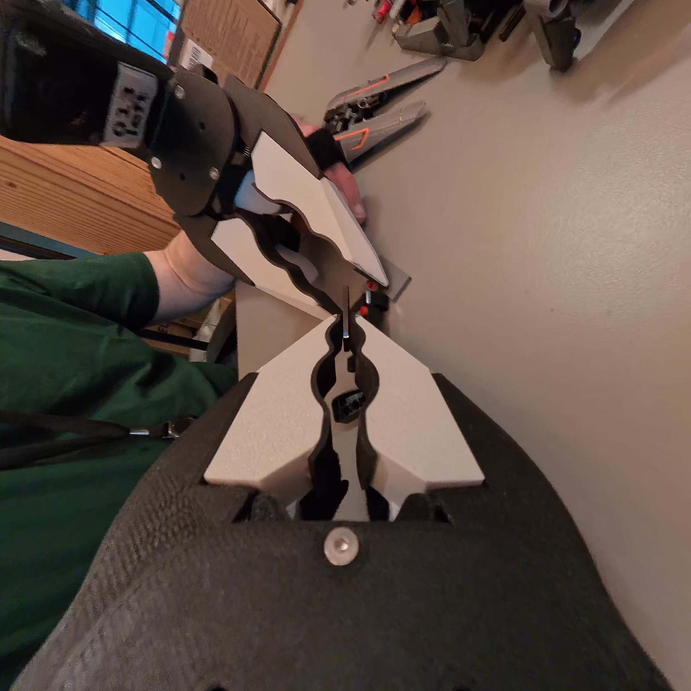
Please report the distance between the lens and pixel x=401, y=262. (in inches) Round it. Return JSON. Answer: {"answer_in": 7}
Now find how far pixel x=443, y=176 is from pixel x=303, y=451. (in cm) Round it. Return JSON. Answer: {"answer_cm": 16}
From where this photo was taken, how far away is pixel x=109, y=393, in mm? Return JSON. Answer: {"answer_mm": 289}
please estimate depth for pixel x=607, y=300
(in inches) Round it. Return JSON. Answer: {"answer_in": 4}
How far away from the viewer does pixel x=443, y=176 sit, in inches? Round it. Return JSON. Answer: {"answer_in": 6}
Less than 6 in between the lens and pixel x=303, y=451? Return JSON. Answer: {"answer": true}
